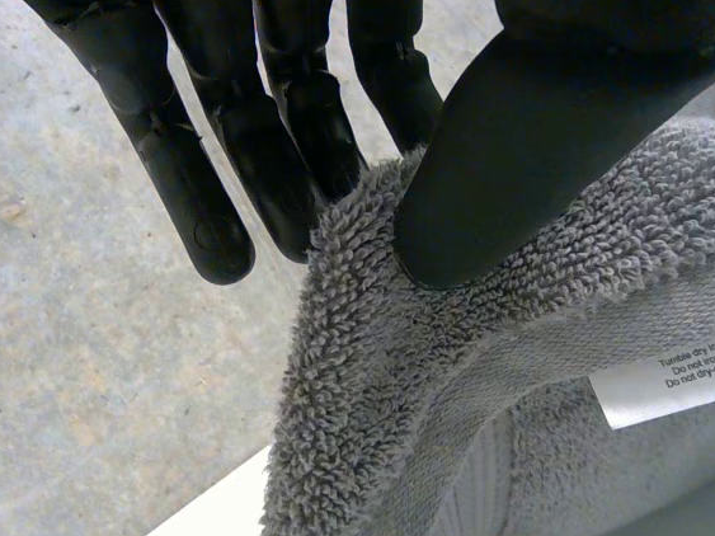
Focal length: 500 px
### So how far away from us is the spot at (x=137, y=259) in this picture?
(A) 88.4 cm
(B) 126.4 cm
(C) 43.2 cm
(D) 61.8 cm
(D)

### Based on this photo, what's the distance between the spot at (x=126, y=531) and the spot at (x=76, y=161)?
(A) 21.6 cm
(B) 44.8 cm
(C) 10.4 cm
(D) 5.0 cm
(B)

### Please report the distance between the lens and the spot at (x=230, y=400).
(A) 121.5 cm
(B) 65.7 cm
(B)

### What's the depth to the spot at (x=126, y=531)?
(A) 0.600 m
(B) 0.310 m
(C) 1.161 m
(A)

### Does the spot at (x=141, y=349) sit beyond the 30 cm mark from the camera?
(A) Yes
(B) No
(A)

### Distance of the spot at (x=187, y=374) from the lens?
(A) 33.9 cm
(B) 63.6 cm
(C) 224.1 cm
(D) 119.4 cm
(B)

